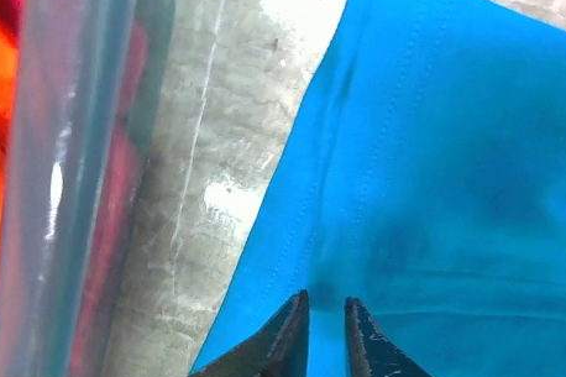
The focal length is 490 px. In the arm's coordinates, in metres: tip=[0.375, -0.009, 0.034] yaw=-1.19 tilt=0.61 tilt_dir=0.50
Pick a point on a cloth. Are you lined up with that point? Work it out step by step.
Cloth: at (524, 195)
Going straight down, the gripper lands at: (332, 287)
Offset right in the image ≈ 0.060 m
Offset up in the image ≈ 0.033 m
Image right, in the arm's axes = (cos(yaw), sin(yaw)) = (cos(-1.19), sin(-1.19)) = (0.372, -0.928)
Image up, in the arm's axes = (-sin(yaw), cos(yaw)) = (0.928, 0.372)
Move = offset right · image right + offset up · image up = 0.060 · (0.372, -0.928) + 0.033 · (0.928, 0.372) = (0.053, -0.043) m
Goal = tip + move = (0.375, -0.009) + (0.053, -0.043) = (0.428, -0.052) m
Distance to move = √(0.053² + (-0.043)²) = 0.068 m
Lined up (within 0.02 m)? 0.068 ≥ 0.02, so no
